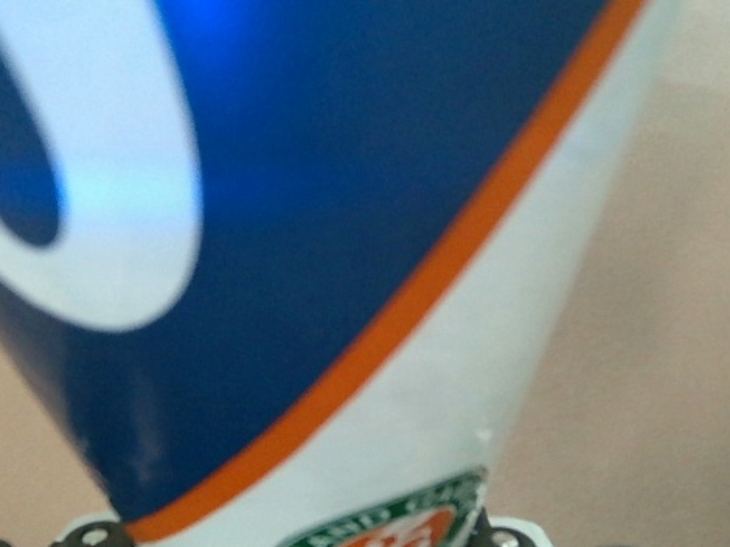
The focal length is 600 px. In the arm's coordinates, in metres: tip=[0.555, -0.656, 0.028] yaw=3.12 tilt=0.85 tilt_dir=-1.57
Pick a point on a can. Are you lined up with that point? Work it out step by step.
Can: at (319, 135)
Where the gripper would land, going straight down: (323, 542)
Error right in the picture ≈ 0.012 m
Error up in the picture ≈ -0.021 m, after correcting for the viewing angle (in raw pixels, the point is above the landing spot)
Picture right, in the arm's axes = (cos(yaw), sin(yaw)) = (cos(3.12), sin(3.12)) = (-1.000, 0.022)
Picture up, in the arm's axes = (-sin(yaw), cos(yaw)) = (-0.022, -1.000)
Move = error right × picture right + error up × picture up = 0.012 × (-1.000, 0.022) + (-0.021) × (-0.022, -1.000) = (-0.012, 0.021) m
Target = tip + move = (0.555, -0.656) + (-0.012, 0.021) = (0.543, -0.635) m
Length of the move = √((-0.012)² + 0.021²) = 0.024 m
Lined up (within 0.02 m)? 0.024 ≥ 0.02, so no
